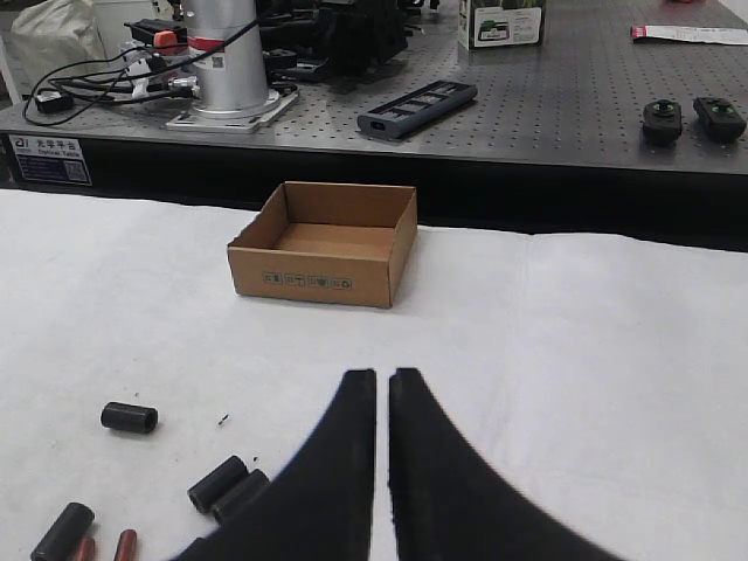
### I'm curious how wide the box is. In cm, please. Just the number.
17.3

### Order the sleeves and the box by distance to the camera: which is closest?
sleeves

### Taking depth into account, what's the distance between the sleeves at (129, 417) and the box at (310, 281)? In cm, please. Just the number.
18.1

